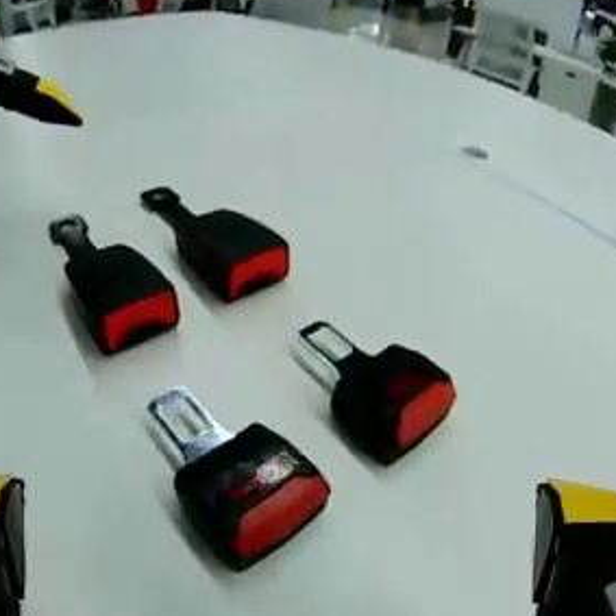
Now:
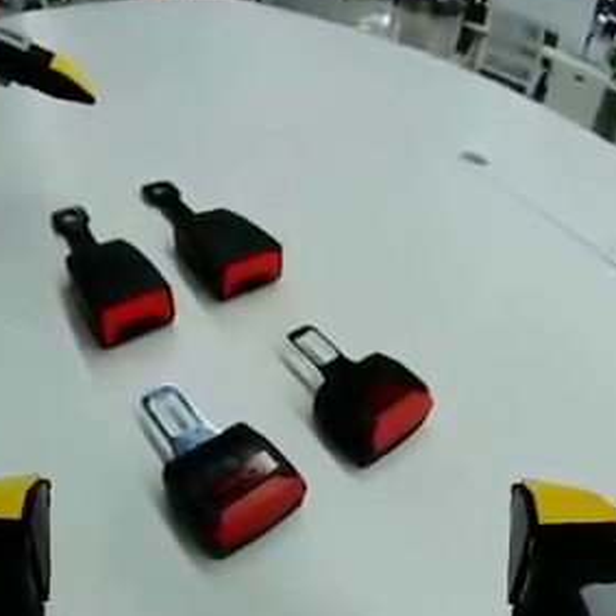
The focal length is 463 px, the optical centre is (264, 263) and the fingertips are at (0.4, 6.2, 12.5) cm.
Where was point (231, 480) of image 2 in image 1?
[247, 484]
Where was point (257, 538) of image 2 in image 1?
[280, 546]
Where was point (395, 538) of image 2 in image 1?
[424, 536]
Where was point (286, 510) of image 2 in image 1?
[309, 514]
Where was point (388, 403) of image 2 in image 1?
[410, 396]
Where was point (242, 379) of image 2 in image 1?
[254, 380]
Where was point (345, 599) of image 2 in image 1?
[375, 603]
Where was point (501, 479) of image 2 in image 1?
[529, 474]
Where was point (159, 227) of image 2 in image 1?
[161, 231]
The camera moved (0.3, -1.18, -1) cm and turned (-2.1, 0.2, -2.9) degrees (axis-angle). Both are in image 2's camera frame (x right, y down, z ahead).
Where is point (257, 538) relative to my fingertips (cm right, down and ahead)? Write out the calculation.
In image 1: (280, 546)
Lens distortion: too large to triangulate
Depth by eye ≈ 18.3 cm
Right of the camera ≈ -0.3 cm
Down from the camera ≈ 12.5 cm
From the fingertips = (right, down, depth) - fingertips = (-0.3, 12.5, 18.3) - (0.4, 6.2, 12.5) = (-0.7, 6.3, 5.8) cm
If I closed now, would that point be between the fingertips? no
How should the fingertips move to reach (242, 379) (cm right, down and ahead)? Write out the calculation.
In image 1: (254, 380)
Lens distortion: small
Without the rotation = (254, 380) rotated by (2.1, -0.2, 2.9) degrees = (247, 361)
Disparity in y = 361 - 379 = -18 px
Pixels from centre = 361 - 263 = 98 px
Depth = (focal length × move down - pixels from centre × move ahead) / disparity = (463 × (-1.18) - 98 × (-1)) / (-18) = (-546.34 - (-98)) / (-18) = -448.34 / (-18) = 24.9 cm
Right of the camera ≈ -1.2 cm
Down from the camera ≈ 6.4 cm
From the fingertips = (right, down, depth) - fingertips = (-1.2, 6.4, 24.9) - (0.4, 6.2, 12.5) = (-1.6, 0.2, 12.4) cm
If I closed now, would that point be between the fingertips? no
